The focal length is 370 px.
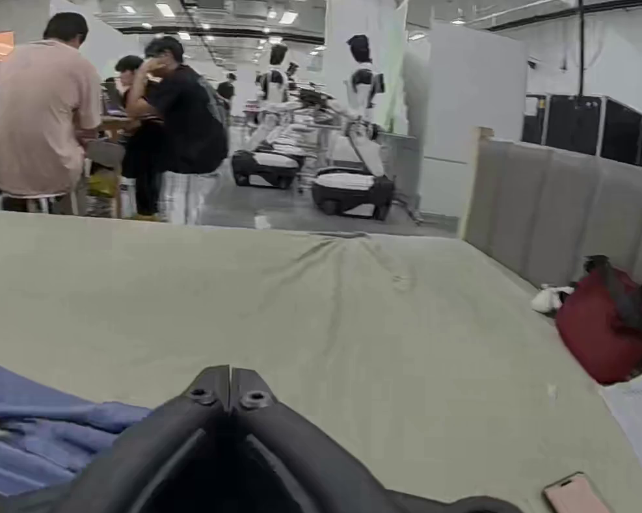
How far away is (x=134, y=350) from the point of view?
0.47 m

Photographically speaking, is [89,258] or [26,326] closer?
[26,326]

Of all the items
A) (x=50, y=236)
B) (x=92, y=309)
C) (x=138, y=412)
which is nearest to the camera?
(x=138, y=412)

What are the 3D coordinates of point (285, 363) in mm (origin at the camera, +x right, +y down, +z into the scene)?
(-46, 151, 512)

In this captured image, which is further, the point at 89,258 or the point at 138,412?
the point at 89,258

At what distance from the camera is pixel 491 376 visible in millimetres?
535

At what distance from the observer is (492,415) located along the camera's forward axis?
0.46 metres

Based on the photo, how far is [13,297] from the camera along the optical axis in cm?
49.4

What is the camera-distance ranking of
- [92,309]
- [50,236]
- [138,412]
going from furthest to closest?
1. [50,236]
2. [92,309]
3. [138,412]

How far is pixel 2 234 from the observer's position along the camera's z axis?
2.283 ft

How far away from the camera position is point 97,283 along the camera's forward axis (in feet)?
1.99

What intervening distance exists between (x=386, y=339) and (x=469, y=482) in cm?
27.8

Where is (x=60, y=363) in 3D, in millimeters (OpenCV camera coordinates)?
(-339, 158, 401)

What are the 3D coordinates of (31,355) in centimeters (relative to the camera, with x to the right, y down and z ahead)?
(-38.7, 15.4, 39.4)

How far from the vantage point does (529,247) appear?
98.3 cm

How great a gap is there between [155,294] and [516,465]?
2.028 ft

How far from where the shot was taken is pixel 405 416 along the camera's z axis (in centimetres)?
44.9

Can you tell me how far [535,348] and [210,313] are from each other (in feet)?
1.91

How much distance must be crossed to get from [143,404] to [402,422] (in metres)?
0.32

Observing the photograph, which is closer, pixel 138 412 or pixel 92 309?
pixel 138 412

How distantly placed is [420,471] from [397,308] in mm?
358

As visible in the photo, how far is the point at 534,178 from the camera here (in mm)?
967

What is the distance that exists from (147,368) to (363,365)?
30.4 centimetres
